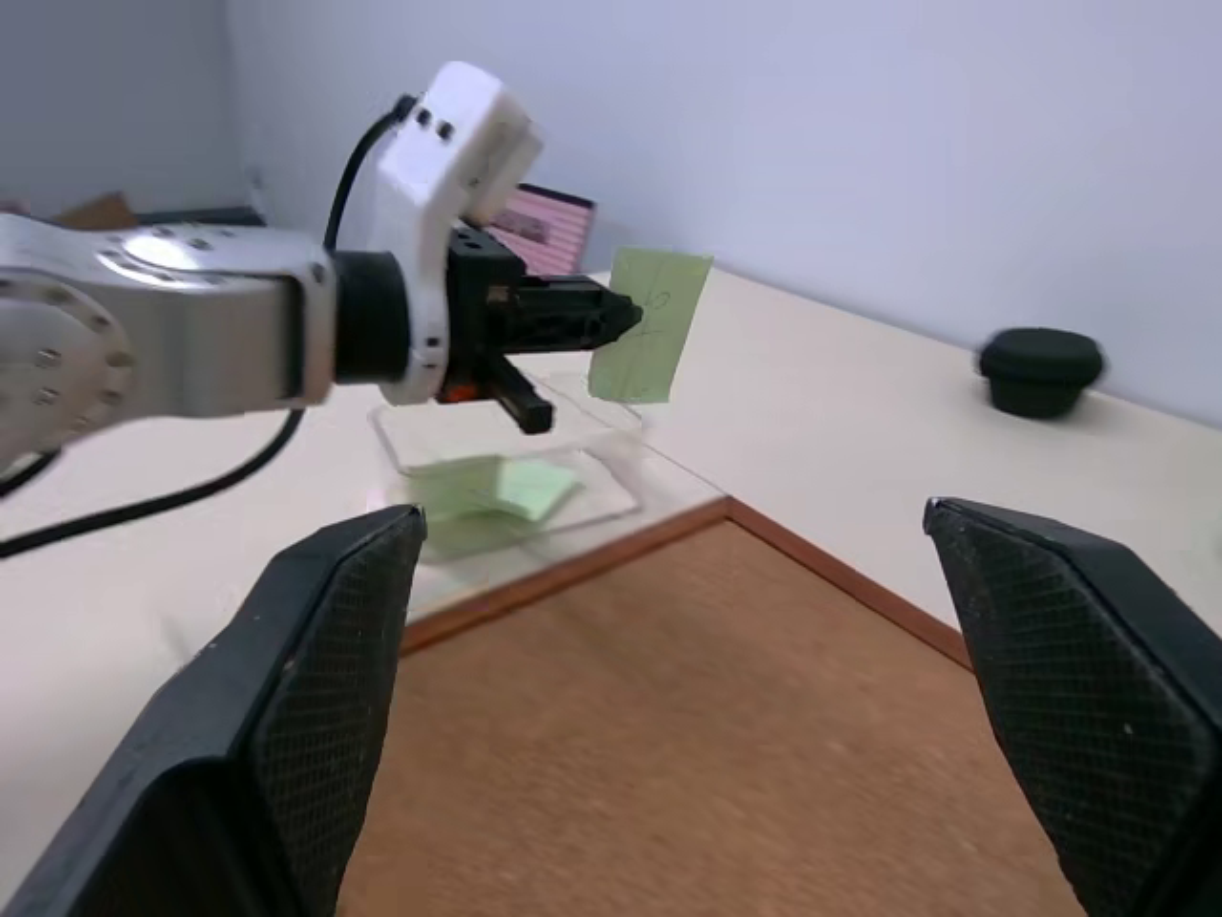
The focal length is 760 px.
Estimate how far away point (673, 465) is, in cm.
50.0
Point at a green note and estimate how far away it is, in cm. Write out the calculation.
Pixel: (634, 371)
Edges: (631, 401), (665, 252)
Span in pixels = √((665 - 631)² + (401 - 252)²) = 153 px
Actual span ≈ 7.5 cm
Depth = focal length · actual span / span in pixels = 760 · 7.5 / 153 = 37.3 cm
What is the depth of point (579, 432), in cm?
51.4
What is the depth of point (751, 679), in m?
0.316
